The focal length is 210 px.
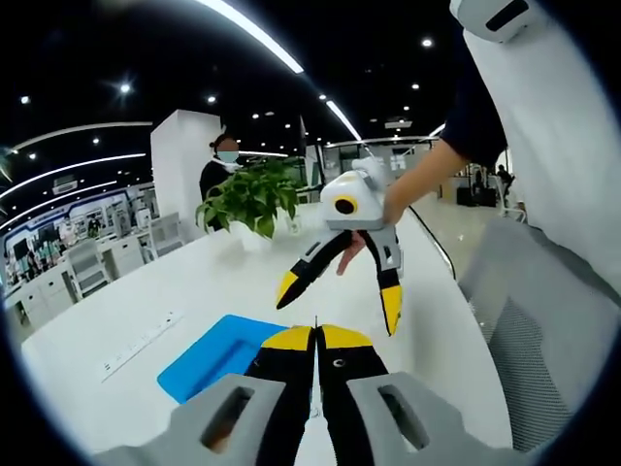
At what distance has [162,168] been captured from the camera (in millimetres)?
2704

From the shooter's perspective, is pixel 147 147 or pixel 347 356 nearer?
pixel 347 356

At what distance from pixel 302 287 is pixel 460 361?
0.803 ft

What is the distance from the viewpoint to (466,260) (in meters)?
2.121

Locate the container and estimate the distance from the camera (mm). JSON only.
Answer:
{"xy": [209, 362], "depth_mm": 228}

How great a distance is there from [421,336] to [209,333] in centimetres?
31.6

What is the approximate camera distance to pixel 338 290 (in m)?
0.425

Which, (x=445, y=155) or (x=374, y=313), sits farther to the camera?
(x=374, y=313)

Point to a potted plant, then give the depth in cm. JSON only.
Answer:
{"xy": [250, 197], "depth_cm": 63.6}

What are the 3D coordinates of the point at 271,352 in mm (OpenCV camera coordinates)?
(-19, 52, 77)

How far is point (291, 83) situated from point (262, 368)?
3929 mm

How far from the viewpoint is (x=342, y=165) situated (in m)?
5.638

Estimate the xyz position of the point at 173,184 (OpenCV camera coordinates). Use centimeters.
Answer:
(-230.0, -79.1, 269.4)

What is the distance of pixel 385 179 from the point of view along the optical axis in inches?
8.99

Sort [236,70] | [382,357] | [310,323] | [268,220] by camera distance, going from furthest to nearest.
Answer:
[236,70], [268,220], [310,323], [382,357]

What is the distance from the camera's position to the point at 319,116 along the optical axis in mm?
4459

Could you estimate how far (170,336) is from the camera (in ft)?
0.957

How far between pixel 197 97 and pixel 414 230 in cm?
373.6

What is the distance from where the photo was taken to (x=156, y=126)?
263.2 cm
